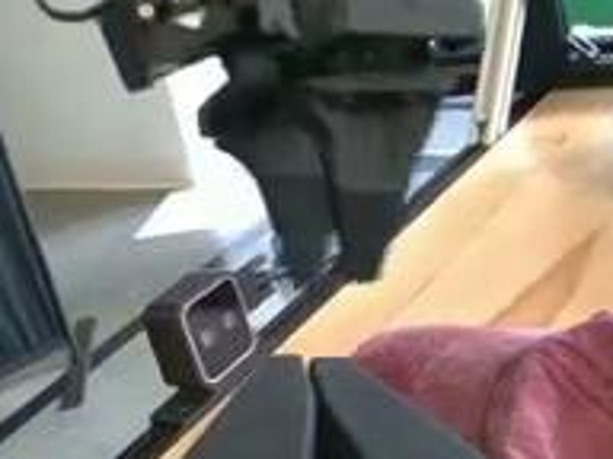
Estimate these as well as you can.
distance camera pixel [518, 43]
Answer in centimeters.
Around 81 centimeters.
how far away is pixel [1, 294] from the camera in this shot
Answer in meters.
Roughly 2.33 meters from the viewpoint.
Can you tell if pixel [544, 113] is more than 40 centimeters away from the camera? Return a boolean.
True
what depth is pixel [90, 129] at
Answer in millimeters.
3417 millimeters or so.
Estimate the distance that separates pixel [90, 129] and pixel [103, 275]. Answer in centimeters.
That's roughly 70 centimeters.
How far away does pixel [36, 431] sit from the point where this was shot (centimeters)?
Maybe 219 centimeters.
